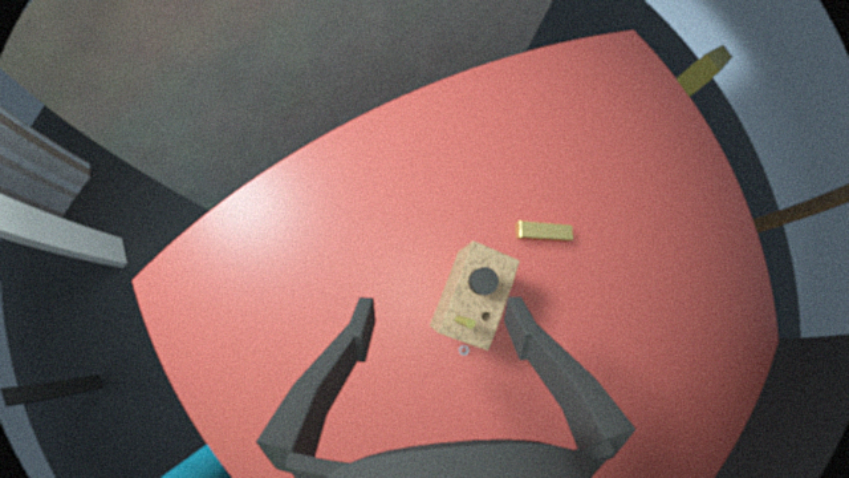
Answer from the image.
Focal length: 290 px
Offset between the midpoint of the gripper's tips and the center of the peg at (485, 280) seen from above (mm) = 49
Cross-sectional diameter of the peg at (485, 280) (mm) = 23
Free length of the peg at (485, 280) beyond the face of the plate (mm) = 12
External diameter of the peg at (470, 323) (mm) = 7
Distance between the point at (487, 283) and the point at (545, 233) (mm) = 124
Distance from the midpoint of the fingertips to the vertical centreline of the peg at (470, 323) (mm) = 27
